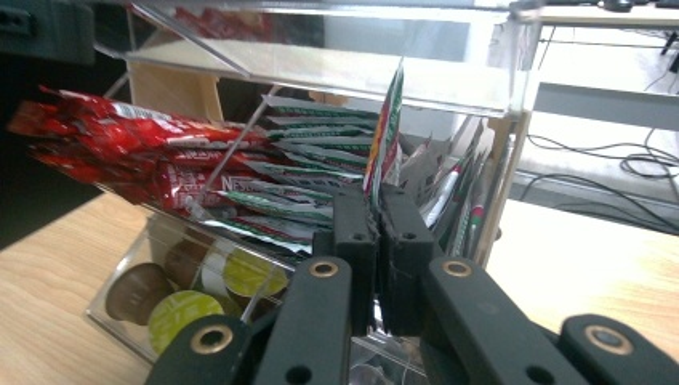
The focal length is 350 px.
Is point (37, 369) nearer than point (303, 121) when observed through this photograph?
No

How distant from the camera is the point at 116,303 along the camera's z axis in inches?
10.96

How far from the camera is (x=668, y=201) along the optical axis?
1.511m

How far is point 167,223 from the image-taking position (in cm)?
30.7

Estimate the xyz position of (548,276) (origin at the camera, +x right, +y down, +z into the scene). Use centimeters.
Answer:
(23.5, 9.5, 38.8)

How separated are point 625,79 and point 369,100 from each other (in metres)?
2.792

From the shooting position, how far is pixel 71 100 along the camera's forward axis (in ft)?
0.638

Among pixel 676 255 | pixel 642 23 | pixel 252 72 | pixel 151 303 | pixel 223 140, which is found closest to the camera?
pixel 223 140

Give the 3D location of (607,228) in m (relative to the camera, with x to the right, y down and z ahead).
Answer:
(0.349, 0.047, 0.449)

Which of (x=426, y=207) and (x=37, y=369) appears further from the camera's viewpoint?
(x=37, y=369)

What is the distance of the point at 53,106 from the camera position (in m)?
0.201

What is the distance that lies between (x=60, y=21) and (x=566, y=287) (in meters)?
0.460

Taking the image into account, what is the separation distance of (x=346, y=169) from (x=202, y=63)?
0.122 meters

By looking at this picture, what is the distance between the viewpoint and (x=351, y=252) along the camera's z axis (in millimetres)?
79

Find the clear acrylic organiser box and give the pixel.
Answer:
(321,76)

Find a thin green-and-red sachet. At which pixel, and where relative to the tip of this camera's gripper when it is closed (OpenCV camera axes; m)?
(385,132), offset (0.007, -0.027, 0.008)

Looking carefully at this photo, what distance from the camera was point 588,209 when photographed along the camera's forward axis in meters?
1.489

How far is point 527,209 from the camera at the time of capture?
48.8 centimetres

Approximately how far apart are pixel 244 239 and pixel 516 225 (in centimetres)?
41.1
